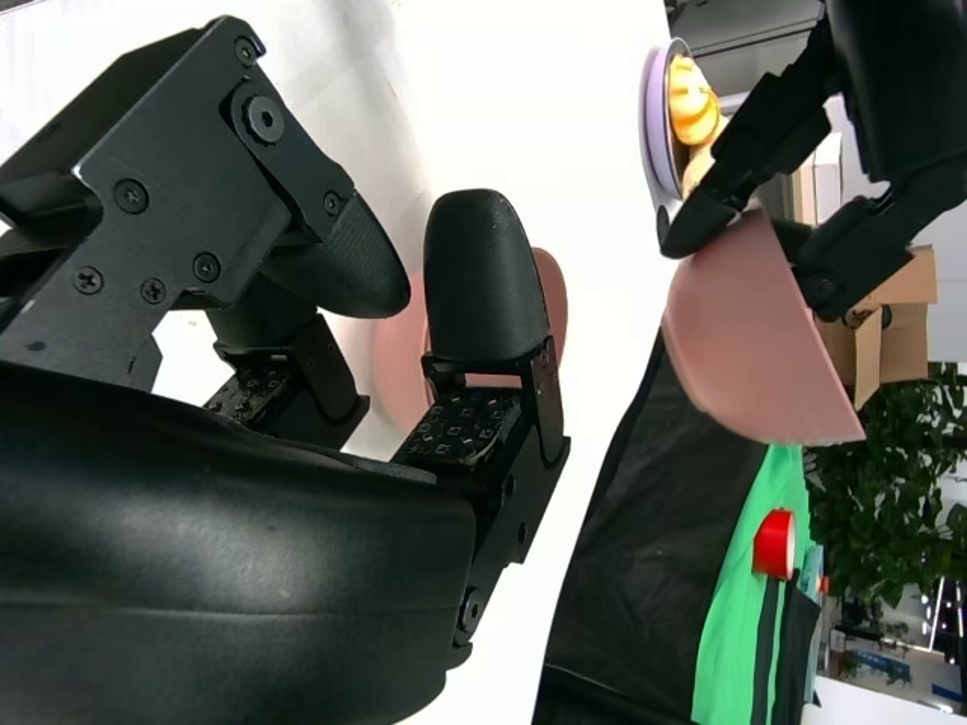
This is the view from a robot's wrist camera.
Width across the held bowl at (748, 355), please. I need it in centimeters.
Maybe 7.0cm.
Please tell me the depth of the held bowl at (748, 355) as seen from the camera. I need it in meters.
0.268m.
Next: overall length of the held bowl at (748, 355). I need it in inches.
I'd say 4.0in.
